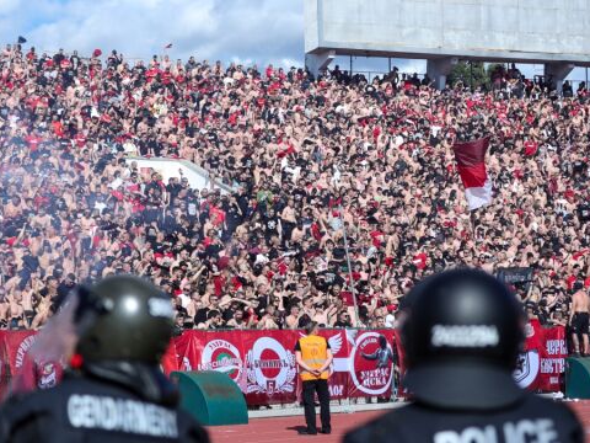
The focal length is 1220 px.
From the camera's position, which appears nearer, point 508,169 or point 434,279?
point 434,279

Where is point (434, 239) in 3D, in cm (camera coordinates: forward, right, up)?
(2830, 321, -41)

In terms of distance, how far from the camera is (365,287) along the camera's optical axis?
2449cm

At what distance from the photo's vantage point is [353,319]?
22.6 m

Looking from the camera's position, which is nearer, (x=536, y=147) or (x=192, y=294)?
(x=192, y=294)

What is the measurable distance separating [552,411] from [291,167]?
88.7ft

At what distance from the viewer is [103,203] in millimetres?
22989

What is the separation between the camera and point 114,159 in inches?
1002

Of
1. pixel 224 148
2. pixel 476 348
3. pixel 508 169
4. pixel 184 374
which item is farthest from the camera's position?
pixel 508 169

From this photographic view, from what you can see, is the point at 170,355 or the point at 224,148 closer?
the point at 170,355

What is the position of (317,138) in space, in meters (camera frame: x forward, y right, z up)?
(32.02, 0.59, 2.17)

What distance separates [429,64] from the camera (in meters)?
46.5

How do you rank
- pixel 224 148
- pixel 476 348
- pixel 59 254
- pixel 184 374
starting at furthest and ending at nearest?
pixel 224 148
pixel 59 254
pixel 184 374
pixel 476 348

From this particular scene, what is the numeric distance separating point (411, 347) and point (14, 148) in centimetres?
2244

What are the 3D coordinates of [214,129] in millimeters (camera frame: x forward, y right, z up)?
(30713, -2022, 2300)

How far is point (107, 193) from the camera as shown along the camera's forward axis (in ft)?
76.4

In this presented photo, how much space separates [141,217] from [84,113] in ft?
18.6

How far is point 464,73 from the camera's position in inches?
2432

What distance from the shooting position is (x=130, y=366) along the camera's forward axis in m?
2.84

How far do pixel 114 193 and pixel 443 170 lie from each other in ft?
41.1

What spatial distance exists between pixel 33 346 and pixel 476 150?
1006 inches

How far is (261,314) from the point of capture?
2090 centimetres

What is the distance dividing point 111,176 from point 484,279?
72.4 ft
